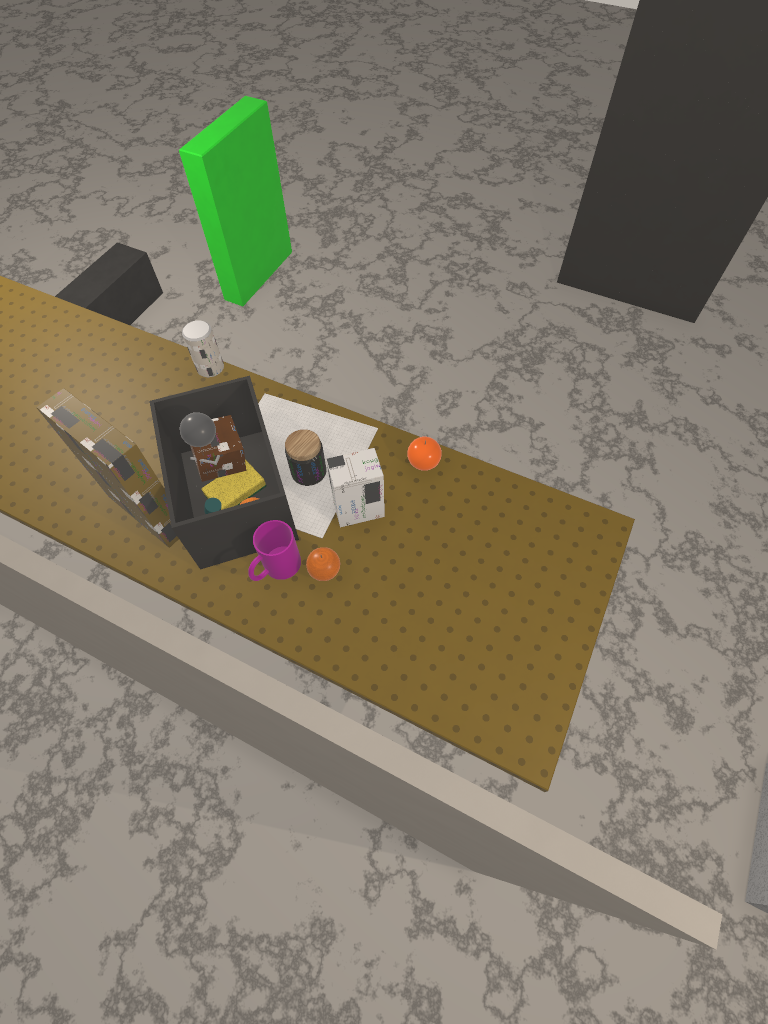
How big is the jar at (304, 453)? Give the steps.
True span: about 11.6 cm
Endpoints: (300, 430), (311, 484)
Apparent span = sqrt((311 - 300)^2 + (484 - 430)^2) = 55 px
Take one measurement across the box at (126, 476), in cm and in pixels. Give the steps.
True span: about 34.1 cm
Endpoints: (58, 392), (178, 539)
Apparent span = sqrt((178 - 58)^2 + (539 - 392)^2) = 190 px
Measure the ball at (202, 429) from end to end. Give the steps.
True span: about 6.4 cm
Endpoints: (180, 429), (215, 429)
Apparent span = 215 - 180 = 35 px
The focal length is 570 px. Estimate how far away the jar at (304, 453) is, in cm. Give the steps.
Depth = focal length * true span / apparent span = 570 * 11.6 / 55 = 120.2 cm
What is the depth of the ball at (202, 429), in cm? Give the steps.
Depth = focal length * true span / apparent span = 570 * 6.4 / 35 = 104.2 cm
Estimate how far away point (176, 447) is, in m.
1.22
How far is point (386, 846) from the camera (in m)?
1.41
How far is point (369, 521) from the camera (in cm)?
117.4
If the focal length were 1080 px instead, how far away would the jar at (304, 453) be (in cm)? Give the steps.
Depth = focal length * true span / apparent span = 1080 * 11.6 / 55 = 227.8 cm
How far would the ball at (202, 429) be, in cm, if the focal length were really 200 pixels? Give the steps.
Depth = focal length * true span / apparent span = 200 * 6.4 / 35 = 36.6 cm
